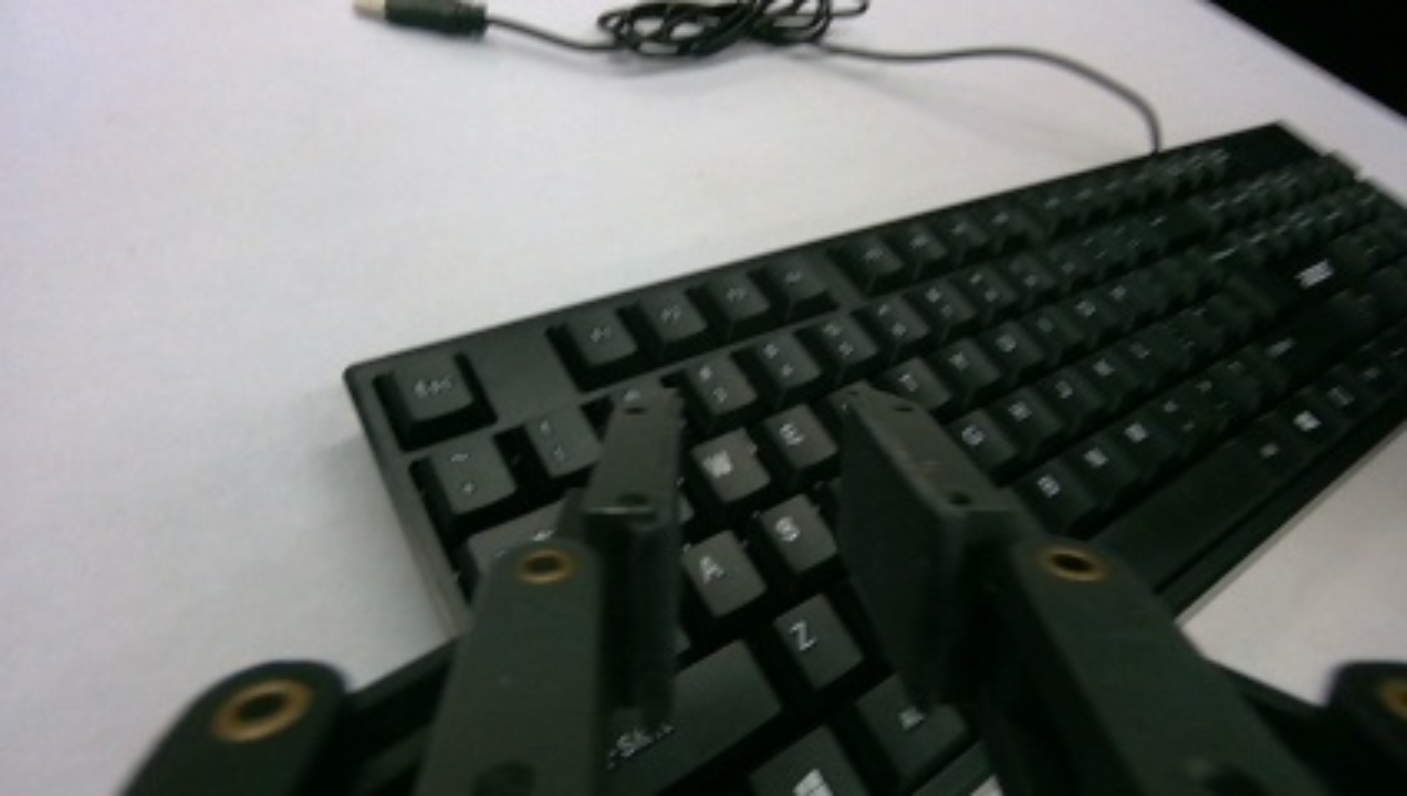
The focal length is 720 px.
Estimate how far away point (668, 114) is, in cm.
25.6
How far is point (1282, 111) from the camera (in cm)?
40.7
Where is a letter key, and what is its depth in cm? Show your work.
Position in the image: (781, 532)
Opposite edges: (780, 506), (819, 563)
Apparent size = sqrt((819 - 780)^2 + (563 - 506)^2) = 69 px
True size ≈ 1.4 cm
Distance = focal length * true size / apparent size = 720 * 1.4 / 69 = 14.6 cm
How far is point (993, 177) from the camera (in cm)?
28.0
